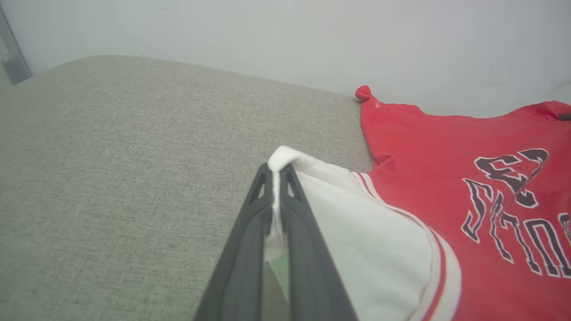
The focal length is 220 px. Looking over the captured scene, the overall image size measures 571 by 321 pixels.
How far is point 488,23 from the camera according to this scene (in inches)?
18.67

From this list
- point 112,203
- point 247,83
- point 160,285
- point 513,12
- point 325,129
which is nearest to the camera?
point 160,285

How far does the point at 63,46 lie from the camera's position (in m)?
0.526

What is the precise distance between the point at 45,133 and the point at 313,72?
500mm

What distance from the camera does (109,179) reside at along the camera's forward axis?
0.165m

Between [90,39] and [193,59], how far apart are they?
26.1 centimetres

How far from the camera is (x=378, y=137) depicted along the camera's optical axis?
0.281 meters

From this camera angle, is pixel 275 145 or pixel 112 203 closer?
pixel 112 203

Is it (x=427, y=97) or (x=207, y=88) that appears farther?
(x=427, y=97)

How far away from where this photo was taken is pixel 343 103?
14.54 inches

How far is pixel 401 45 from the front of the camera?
508mm

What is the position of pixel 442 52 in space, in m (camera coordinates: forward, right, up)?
(0.515, 0.383, 0.239)

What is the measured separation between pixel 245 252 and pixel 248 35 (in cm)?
53.6

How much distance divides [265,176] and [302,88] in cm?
33.4

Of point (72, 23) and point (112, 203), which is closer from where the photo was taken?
point (112, 203)

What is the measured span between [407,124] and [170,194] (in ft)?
1.060

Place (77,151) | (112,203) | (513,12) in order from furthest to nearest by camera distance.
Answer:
(513,12), (77,151), (112,203)

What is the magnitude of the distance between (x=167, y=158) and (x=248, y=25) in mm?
417

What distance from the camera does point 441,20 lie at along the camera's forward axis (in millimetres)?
474

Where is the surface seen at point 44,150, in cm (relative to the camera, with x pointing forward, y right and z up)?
(17.6, -20.6, 0.0)

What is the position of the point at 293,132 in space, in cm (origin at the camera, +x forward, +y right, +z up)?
(26.1, 1.1, 2.3)

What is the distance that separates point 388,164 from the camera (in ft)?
0.770

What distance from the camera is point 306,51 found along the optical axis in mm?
521
